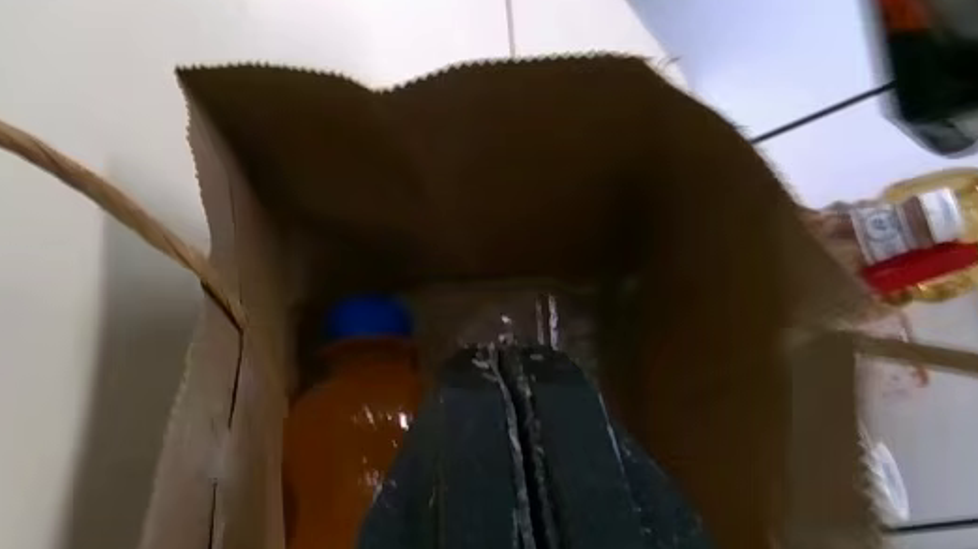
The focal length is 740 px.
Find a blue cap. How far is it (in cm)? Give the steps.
Position in the image: (368, 317)
Edge pixels: (326, 318), (408, 315)
Span in the image = sqrt((408 - 326)^2 + (318 - 315)^2) = 82 px
Actual span: about 2.1 cm
Distance from the camera = focal length * actual span / span in the image = 740 * 2.1 / 82 = 19.0 cm
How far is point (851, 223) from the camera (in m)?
0.534
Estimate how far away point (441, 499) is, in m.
0.064
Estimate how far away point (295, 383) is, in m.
0.190
